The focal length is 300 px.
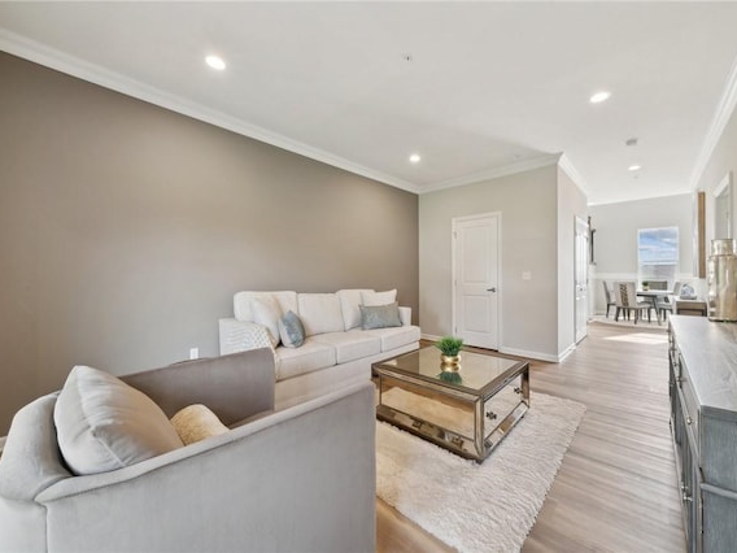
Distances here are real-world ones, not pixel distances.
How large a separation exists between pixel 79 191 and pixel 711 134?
5923 millimetres

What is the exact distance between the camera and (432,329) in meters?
5.16

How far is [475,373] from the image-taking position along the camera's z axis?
2231 mm

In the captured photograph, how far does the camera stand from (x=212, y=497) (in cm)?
73

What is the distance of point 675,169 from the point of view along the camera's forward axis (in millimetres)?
4471

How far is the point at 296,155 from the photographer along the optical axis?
11.9 ft

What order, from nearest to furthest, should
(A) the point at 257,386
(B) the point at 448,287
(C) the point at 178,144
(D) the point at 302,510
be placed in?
(D) the point at 302,510
(A) the point at 257,386
(C) the point at 178,144
(B) the point at 448,287

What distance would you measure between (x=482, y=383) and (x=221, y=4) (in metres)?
2.80

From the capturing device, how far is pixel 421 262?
5367mm

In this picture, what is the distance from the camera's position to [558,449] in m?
1.90

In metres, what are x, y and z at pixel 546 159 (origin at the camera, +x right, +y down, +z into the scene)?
(2.31, -1.51, 3.82)

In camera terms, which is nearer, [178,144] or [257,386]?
[257,386]

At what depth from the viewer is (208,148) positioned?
9.73 feet

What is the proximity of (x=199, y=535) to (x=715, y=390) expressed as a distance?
139 centimetres

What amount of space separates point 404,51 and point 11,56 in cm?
261

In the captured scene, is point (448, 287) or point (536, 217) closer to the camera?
point (536, 217)

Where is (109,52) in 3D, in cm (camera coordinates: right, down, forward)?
(-182, -158, 220)

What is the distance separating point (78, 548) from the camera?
593 mm

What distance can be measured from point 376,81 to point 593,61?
1580 mm

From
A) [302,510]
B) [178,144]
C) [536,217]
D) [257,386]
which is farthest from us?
[536,217]

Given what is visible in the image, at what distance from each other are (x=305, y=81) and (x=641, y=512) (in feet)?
11.3

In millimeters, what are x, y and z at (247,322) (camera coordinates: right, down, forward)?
(-1091, 418, 2787)

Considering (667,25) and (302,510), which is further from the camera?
(667,25)
